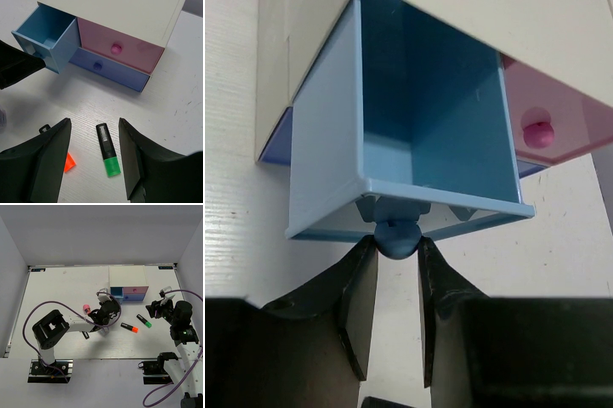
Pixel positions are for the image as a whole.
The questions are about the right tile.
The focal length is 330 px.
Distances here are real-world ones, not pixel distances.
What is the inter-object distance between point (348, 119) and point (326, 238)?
61 mm

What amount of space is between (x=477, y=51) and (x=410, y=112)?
0.188 ft

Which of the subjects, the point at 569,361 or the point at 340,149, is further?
the point at 340,149

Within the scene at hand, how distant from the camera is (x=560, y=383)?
2.9 centimetres

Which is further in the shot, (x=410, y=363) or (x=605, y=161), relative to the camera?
(x=605, y=161)

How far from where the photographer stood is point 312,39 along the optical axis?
139mm

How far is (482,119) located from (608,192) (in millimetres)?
502

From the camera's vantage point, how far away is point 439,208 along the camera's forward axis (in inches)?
4.37

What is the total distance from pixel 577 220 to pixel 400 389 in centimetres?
34.1

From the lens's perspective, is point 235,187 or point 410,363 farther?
point 410,363

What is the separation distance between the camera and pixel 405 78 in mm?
210

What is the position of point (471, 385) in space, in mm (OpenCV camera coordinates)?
(8, 23, 41)

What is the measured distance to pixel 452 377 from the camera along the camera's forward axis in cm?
5.5

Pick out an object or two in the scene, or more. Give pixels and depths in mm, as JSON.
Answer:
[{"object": "lavender drawer", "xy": [276, 143], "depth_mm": 204}, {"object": "blue drawer", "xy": [424, 111], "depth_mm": 192}]

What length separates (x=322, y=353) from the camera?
0.06 m

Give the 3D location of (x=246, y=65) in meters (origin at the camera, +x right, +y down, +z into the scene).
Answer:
(-0.119, -0.101, 0.243)

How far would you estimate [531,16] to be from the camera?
17.1 centimetres

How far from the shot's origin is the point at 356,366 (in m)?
0.10
